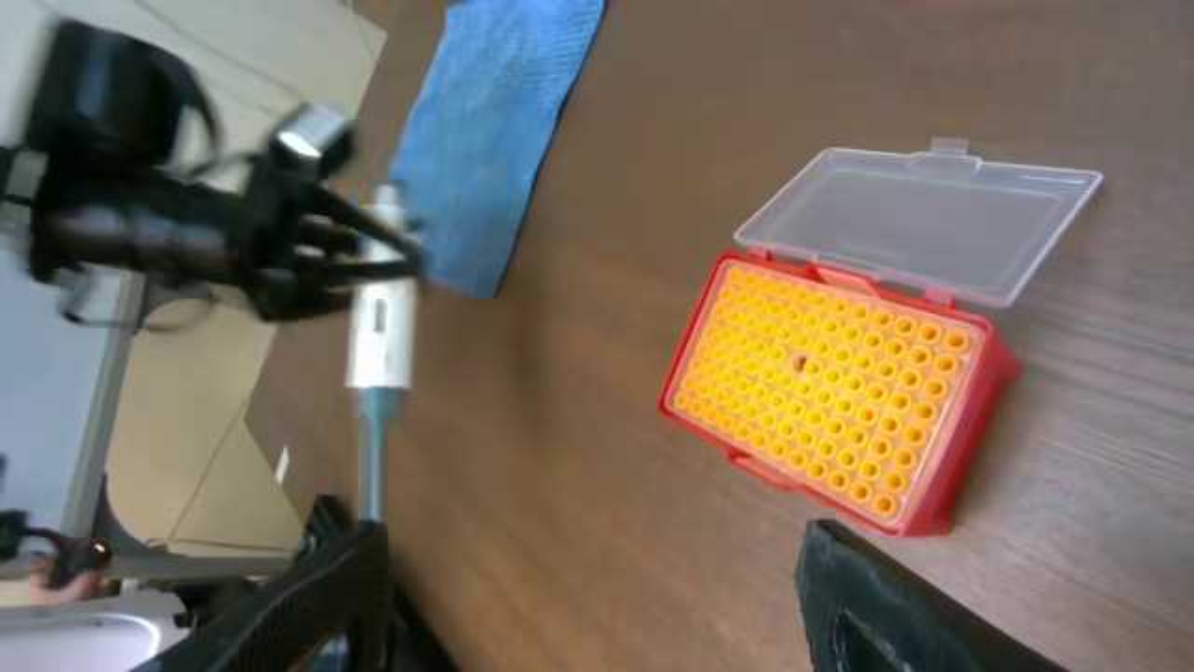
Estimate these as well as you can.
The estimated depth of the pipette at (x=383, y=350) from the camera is 35.0 centimeters.
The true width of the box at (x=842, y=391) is 11.8 centimeters.
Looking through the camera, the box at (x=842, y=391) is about 23.8 centimeters away.
